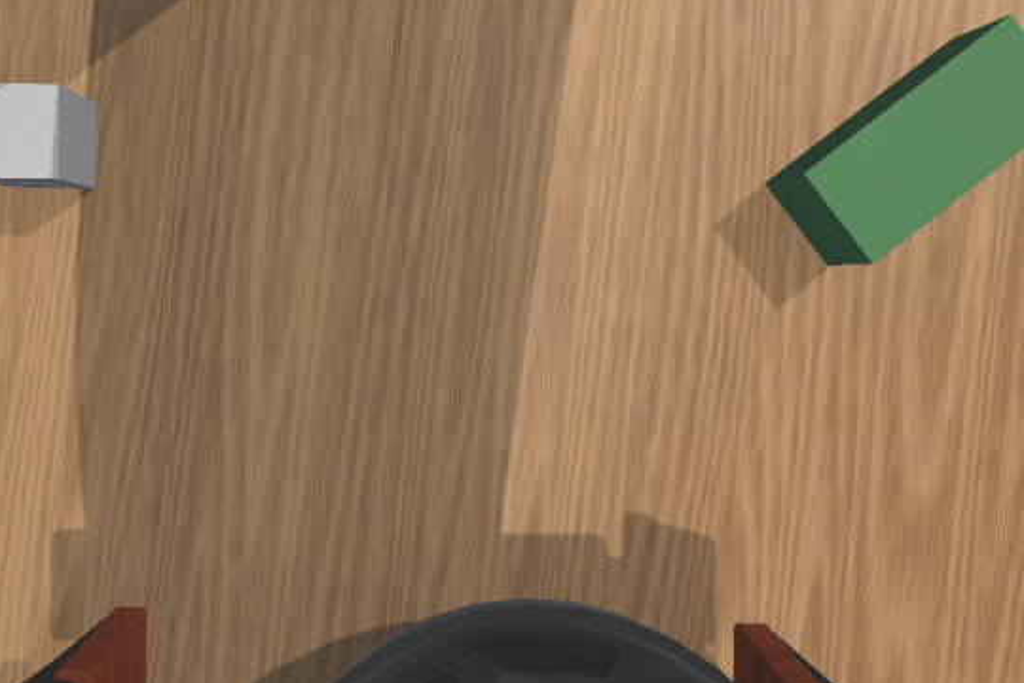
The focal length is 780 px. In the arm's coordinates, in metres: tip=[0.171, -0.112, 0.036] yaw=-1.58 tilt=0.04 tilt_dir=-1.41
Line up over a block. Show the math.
Block: pixel (911, 148)
Going straight down, the gripper lands at: (426, 534)
Offset right in the picture ≈ 0.121 m
Offset up in the picture ≈ 0.106 m
Picture right, in the arm's axes = (cos(yaw), sin(yaw)) = (cos(-1.58), sin(-1.58)) = (-0.009, -1.000)
Picture up, in the arm's axes = (-sin(yaw), cos(yaw)) = (1.000, -0.009)
Move = offset right · picture right + offset up · picture up = 0.121 · (-0.009, -1.000) + 0.106 · (1.000, -0.009) = (0.105, -0.122) m
Goal = tip + move = (0.171, -0.112) + (0.105, -0.122) = (0.276, -0.234) m
Length of the move = √(0.105² + (-0.122)²) = 0.161 m
Lined up before the move (within 0.02 m)? 0.161 ≥ 0.02, so no
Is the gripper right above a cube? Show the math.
Cube: pixel (29, 135)
Going straight down, the gripper lands at: (426, 534)
Offset right in the picture ≈ -0.099 m
Offset up in the picture ≈ 0.105 m
Picture right, in the arm's axes = (cos(yaw), sin(yaw)) = (cos(-1.58), sin(-1.58)) = (-0.009, -1.000)
Picture up, in the arm's axes = (-sin(yaw), cos(yaw)) = (1.000, -0.009)
Move = offset right · picture right + offset up · picture up = -0.099 · (-0.009, -1.000) + 0.105 · (1.000, -0.009) = (0.106, 0.098) m
Goal = tip + move = (0.171, -0.112) + (0.106, 0.098) = (0.277, -0.014) m
Length of the move = √(0.106² + 0.098²) = 0.144 m
Lined up (within 0.02 m)? 0.144 ≥ 0.02, so no
